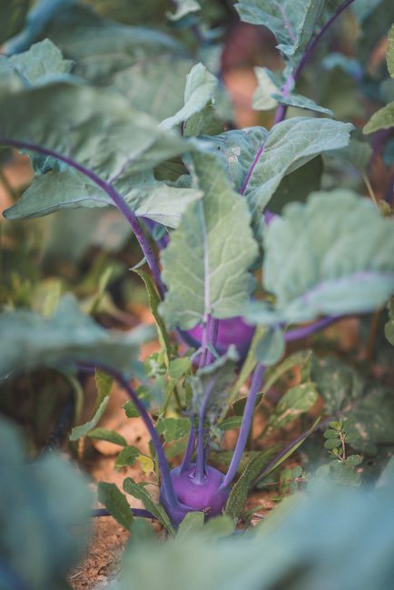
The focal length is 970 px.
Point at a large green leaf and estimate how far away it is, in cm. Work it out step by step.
Pixel: (93, 195)
Edges: (6, 210), (199, 197)
Size in the image = √((199 - 6)² + (210 - 197)²) = 193 px
True size ≈ 17.5 cm
Depth = focal length · true size / size in the image = 970 · 17.5 / 193 = 88.0 cm
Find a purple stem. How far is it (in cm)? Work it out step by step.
Pixel: (148, 425)
Edges: (104, 365), (179, 506)
Size in the image = √((179 - 104)² + (506 - 365)²) = 160 px
True size ≈ 13.5 cm
Depth = focal length · true size / size in the image = 970 · 13.5 / 160 = 81.8 cm
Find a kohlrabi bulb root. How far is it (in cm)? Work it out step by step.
Pixel: (196, 493)
Edges: (161, 501), (229, 488)
Size in the image = √((229 - 161)² + (501 - 488)²) = 69 px
True size ≈ 6.2 cm
Depth = focal length · true size / size in the image = 970 · 6.2 / 69 = 87.2 cm
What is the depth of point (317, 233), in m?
0.707
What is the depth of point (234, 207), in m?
0.785
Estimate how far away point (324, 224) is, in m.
0.705
